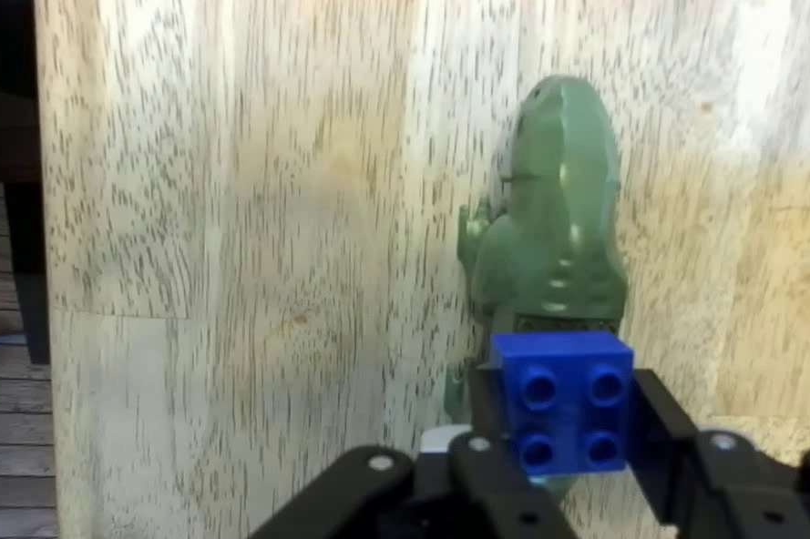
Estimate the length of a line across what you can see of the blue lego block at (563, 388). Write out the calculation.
Actual size ≈ 3.6 cm
Opposite edges: (561, 331), (566, 474)
Size in pixels = √((566 − 561)² + (474 − 331)²) = 143 px
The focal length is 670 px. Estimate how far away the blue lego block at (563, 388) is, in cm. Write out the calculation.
Distance from the camera = focal length × actual size / size in pixels = 670 × 3.6 / 143 = 16.9 cm
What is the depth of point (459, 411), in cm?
23.5
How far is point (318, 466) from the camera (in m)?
0.243
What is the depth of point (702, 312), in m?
0.252
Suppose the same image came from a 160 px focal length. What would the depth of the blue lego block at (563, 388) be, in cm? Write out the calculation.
Distance from the camera = focal length × actual size / size in pixels = 160 × 3.6 / 143 = 4.0 cm
